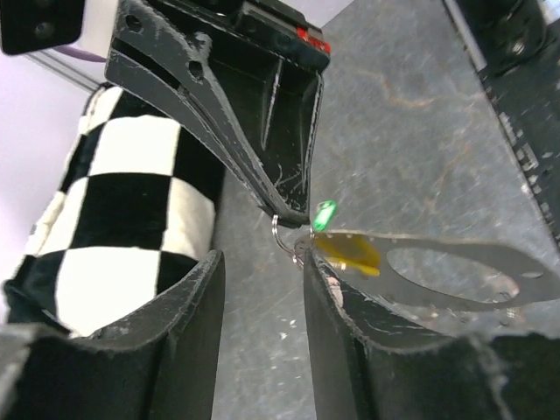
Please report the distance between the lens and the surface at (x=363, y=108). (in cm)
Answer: approximately 61.2 centimeters
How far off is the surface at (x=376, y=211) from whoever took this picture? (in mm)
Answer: approximately 518 millimeters
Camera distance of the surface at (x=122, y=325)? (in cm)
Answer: approximately 7.8 centimeters
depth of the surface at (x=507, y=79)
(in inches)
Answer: approximately 17.9 inches
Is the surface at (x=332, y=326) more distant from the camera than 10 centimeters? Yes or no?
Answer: no
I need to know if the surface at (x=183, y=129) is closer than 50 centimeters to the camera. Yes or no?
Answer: no
